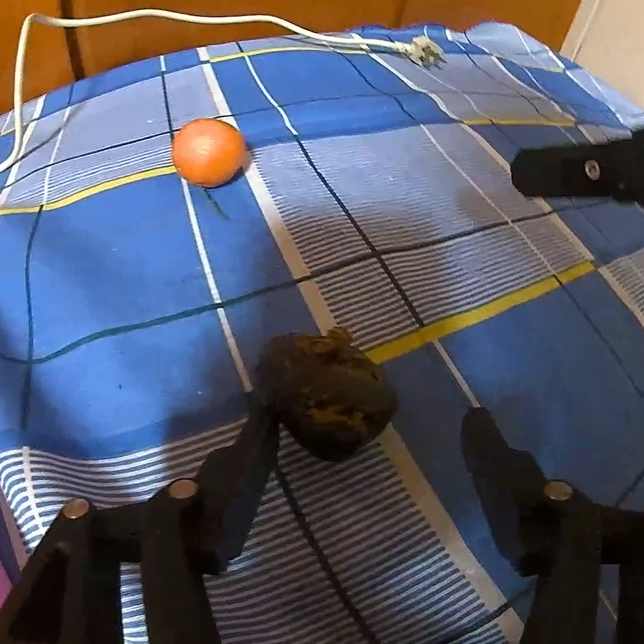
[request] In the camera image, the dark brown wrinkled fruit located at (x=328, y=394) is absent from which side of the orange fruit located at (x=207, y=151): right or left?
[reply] left
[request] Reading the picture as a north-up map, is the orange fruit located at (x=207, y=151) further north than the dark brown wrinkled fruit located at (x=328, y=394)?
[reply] yes
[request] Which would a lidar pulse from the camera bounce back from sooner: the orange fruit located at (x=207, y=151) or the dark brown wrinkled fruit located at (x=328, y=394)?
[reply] the dark brown wrinkled fruit
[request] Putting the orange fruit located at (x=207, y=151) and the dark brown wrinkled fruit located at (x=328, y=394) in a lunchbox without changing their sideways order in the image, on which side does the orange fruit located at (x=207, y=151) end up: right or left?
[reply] left
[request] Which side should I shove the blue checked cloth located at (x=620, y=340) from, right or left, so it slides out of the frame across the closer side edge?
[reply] left
